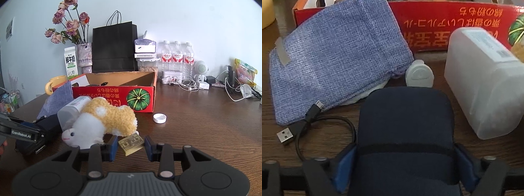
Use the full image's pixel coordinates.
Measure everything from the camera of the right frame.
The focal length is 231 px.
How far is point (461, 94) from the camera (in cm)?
19.4
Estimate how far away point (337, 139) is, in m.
0.179
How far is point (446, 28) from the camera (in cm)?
25.5
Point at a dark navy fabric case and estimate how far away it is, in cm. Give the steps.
Location: (406, 132)
Endpoints: (356, 148), (464, 154)
Size in pixels = √((464 − 356)² + (154 − 148)²) = 108 px
Physical size ≈ 6.3 cm
Depth = focal length × physical size / size in pixels = 231 × 6.3 / 108 = 13.5 cm
